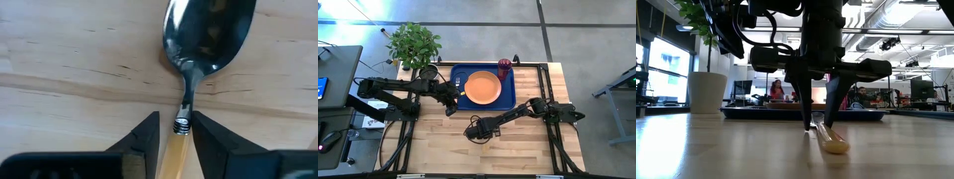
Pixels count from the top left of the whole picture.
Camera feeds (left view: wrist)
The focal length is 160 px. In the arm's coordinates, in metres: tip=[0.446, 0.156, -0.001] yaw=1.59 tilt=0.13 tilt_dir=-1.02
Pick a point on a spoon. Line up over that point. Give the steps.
Spoon: pixel (209, 34)
Going straight down, the gripper lands at: (177, 117)
Offset right in the image ≈ 0.014 m
Offset up in the image ≈ 0.054 m
Image right, in the arm's axes = (cos(yaw), sin(yaw)) = (cos(1.59), sin(1.59)) = (-0.019, 1.000)
Image up, in the arm's axes = (-sin(yaw), cos(yaw)) = (-1.000, -0.019)
Move = offset right × image right + offset up × image up = 0.014 × (-0.019, 1.000) + 0.054 × (-1.000, -0.019) = (-0.054, 0.013) m
New position = tip + move = (0.446, 0.156) + (-0.054, 0.013) = (0.392, 0.169) m
Length of the move = √((-0.054)² + 0.013²) = 0.056 m
Lined up before moving (within 0.02 m)? 0.056 ≥ 0.02, so no
